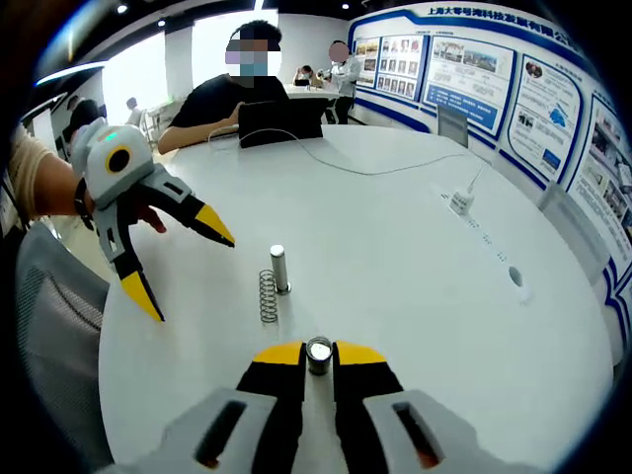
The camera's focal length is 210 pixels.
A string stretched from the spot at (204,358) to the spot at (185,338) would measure 3 cm.
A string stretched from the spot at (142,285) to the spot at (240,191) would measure 24 cm.
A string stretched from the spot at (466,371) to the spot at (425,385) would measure 5 cm.
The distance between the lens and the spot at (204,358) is 14 cm.
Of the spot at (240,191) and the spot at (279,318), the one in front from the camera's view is the spot at (279,318).
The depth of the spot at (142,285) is 12 cm.
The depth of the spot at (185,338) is 15 cm.
